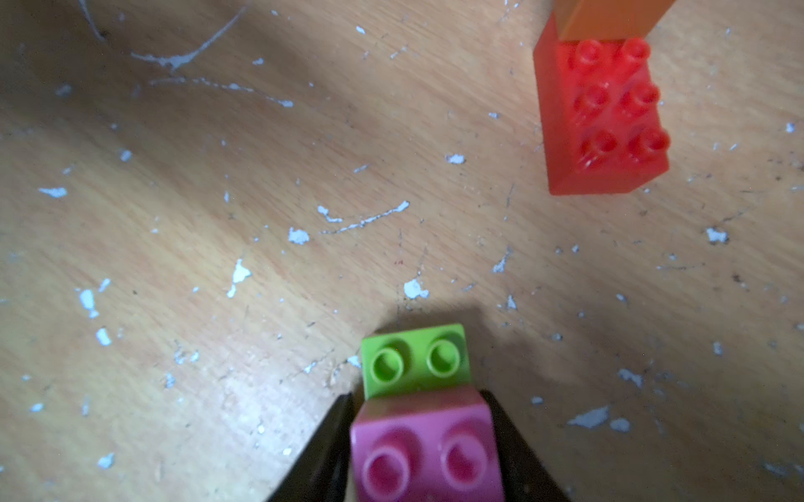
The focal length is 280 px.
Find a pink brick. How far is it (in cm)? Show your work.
Pixel: (422, 436)
Edges: (352, 461), (495, 441)
Size in the image = √((495 − 352)² + (461 − 441)²) = 144 px
Real size ≈ 3.4 cm
Distance from the camera = focal length × real size ÷ size in the image = 280 × 3.4 ÷ 144 = 6.6 cm
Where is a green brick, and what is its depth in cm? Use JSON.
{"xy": [420, 359], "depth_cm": 8.2}
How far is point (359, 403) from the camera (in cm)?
9.8
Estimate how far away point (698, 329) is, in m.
0.10
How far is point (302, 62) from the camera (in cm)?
12.4
